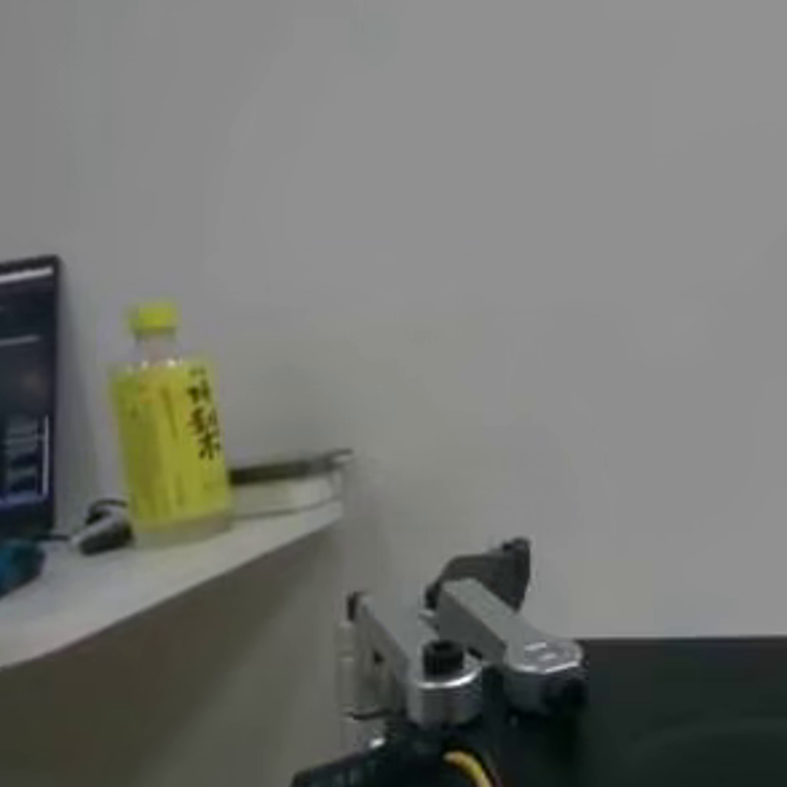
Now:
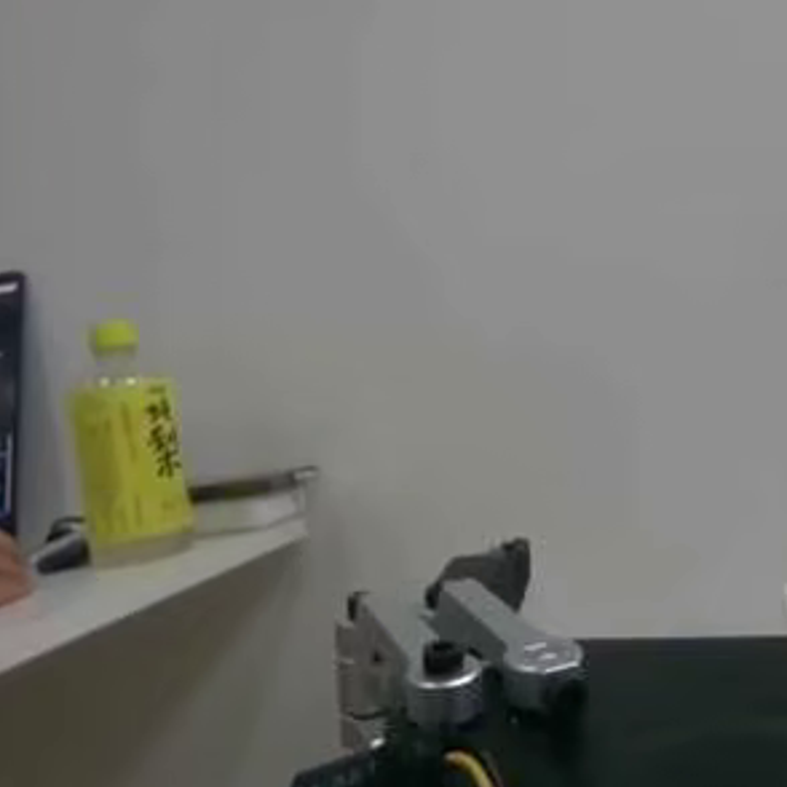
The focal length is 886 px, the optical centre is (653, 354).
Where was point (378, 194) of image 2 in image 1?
[412, 176]
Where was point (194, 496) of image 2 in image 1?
[233, 478]
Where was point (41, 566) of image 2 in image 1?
[83, 547]
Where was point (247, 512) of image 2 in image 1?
[284, 495]
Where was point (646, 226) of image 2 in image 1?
[682, 207]
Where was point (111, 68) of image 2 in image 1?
[142, 50]
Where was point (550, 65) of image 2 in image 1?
[585, 45]
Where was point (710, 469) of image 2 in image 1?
[747, 452]
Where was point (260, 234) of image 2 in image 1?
[294, 216]
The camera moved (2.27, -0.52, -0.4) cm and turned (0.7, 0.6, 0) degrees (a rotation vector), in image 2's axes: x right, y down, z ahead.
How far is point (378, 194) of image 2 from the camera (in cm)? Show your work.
Match in image 1: (412, 176)
Lens distortion: small
Corrected for the turn = (412, 176) rotated by (-0.7, -0.6, 0) degrees = (403, 187)
Parallax in x = 403 - 378 = 25 px
Pixels from centre = 403 - 653 = -250 px
Depth = (focal length * move right - pixels from centre * move ahead) / parallax = (886 * 2.27 - (-250) * (-0.4)) / 25 = (2011.22 - 100) / 25 = 1911.22 / 25 = 76.4 cm
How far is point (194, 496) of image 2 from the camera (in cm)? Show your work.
Match in image 1: (233, 478)
Lens distortion: small
Corrected for the turn = (233, 478) rotated by (-0.7, -0.6, 0) degrees = (221, 490)
Parallax in x = 221 - 194 = 27 px
Pixels from centre = 221 - 653 = -432 px
Depth = (focal length * move right - pixels from centre * move ahead) / parallax = (886 * 2.27 - (-432) * (-0.4)) / 27 = (2011.22 - 172.8) / 27 = 1838.42 / 27 = 68.1 cm
